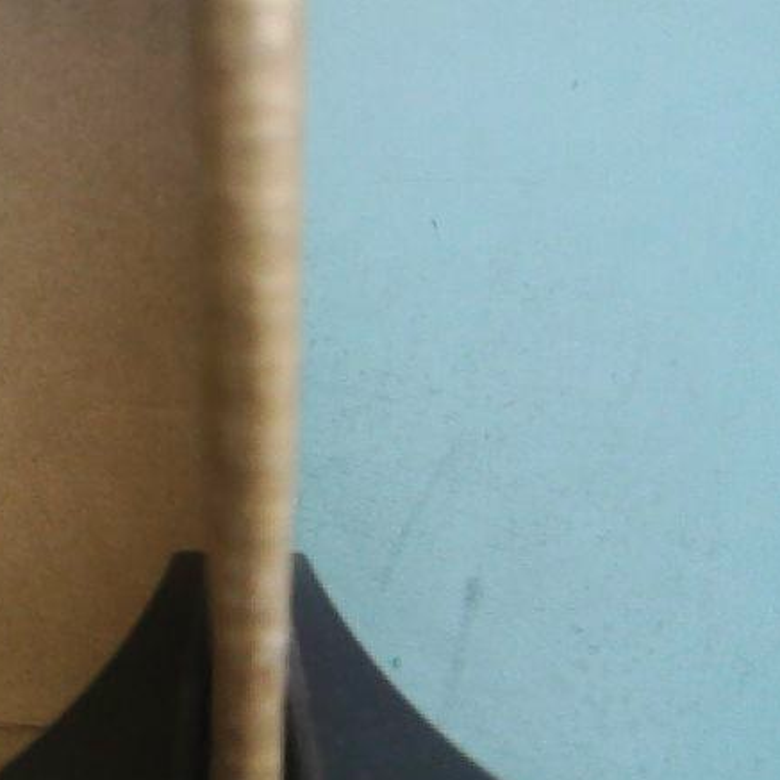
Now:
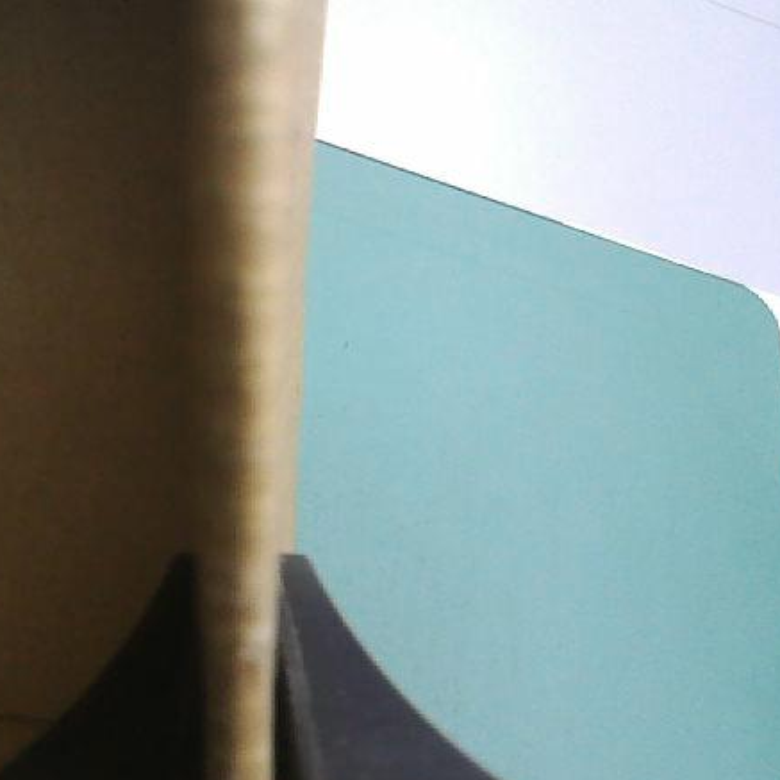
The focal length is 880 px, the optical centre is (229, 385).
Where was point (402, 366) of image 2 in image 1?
[609, 102]
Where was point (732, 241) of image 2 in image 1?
out of view
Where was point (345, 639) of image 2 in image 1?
on the gripper
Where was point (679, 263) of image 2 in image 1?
out of view
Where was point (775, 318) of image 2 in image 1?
out of view
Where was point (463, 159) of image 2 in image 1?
out of view
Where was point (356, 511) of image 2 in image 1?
[534, 298]
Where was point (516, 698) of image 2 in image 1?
[755, 529]
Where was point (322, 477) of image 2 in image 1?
[488, 258]
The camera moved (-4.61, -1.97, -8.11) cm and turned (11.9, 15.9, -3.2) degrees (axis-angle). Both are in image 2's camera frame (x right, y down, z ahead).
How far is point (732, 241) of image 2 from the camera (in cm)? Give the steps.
Same point in image 1: out of view, so can't triangulate
Estimated depth ≈ 62.9 cm
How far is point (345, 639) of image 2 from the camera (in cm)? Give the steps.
Same point in image 1: it moves with the camera, so can't triangulate
Estimated depth ≈ 9.5 cm
